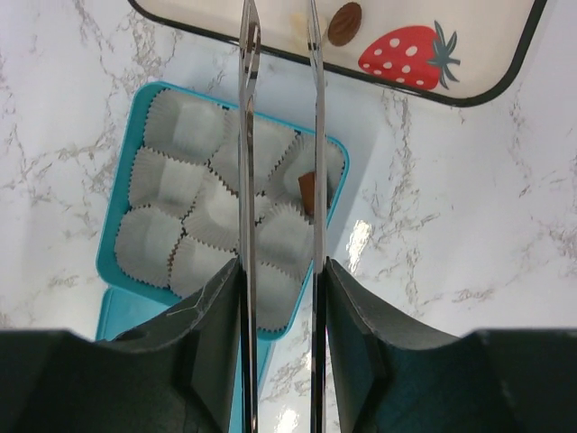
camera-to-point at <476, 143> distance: 31.6 cm.
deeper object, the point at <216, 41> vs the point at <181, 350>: The point at <216, 41>.
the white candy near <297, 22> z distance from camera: 31.2 cm.
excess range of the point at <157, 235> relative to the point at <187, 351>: 29.1 cm.
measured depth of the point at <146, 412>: 5.5 cm.
